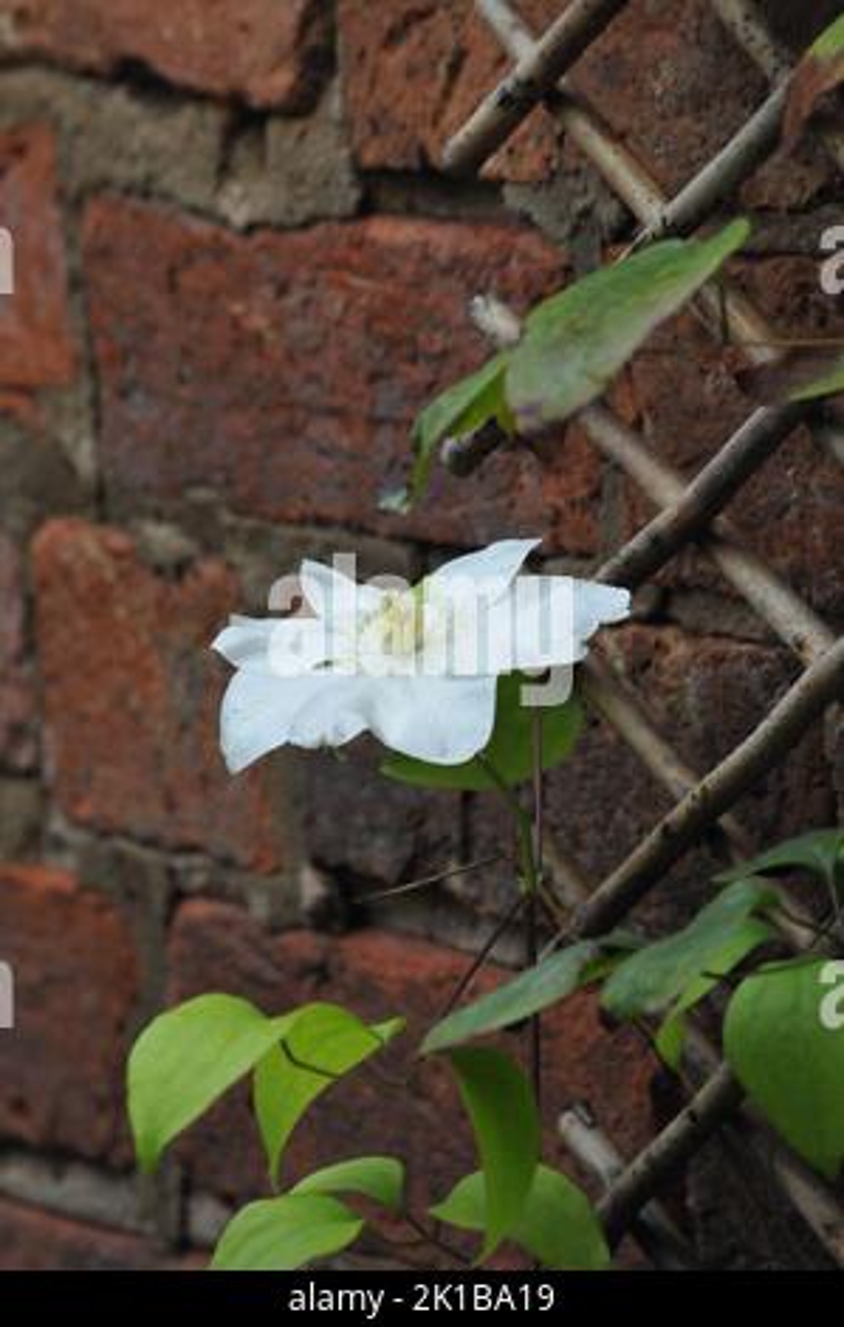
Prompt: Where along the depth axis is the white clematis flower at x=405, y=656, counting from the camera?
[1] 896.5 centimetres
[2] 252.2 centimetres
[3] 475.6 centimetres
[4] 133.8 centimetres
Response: 4

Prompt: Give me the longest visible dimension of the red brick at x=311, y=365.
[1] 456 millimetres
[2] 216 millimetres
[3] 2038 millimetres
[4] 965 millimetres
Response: 2

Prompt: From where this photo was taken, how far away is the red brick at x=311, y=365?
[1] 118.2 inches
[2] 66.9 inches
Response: 2

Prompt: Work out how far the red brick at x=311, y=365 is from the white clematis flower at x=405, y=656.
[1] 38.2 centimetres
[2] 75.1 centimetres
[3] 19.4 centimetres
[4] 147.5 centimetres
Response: 1

